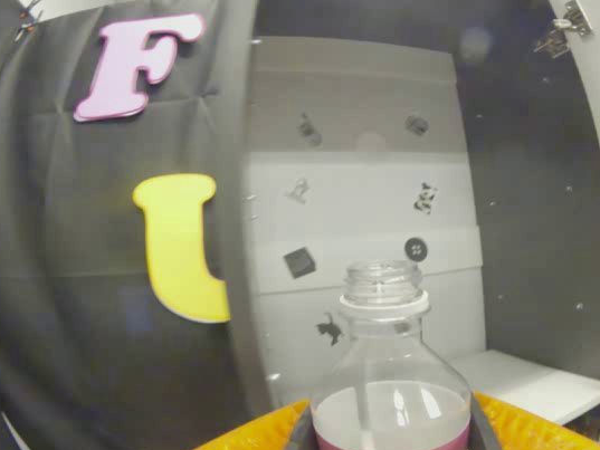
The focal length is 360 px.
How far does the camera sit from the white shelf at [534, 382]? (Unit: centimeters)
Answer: Estimated at 35.7 centimeters.
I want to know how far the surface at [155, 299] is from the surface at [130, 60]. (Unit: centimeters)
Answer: Around 63.7 centimeters, point to point.
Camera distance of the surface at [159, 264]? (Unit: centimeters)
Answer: Somewhere near 66.3 centimeters.
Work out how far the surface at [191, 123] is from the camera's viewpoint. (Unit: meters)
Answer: I'd say 0.742 meters.
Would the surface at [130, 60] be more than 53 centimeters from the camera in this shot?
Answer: yep
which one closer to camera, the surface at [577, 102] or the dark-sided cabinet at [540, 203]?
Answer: That's the surface at [577, 102].
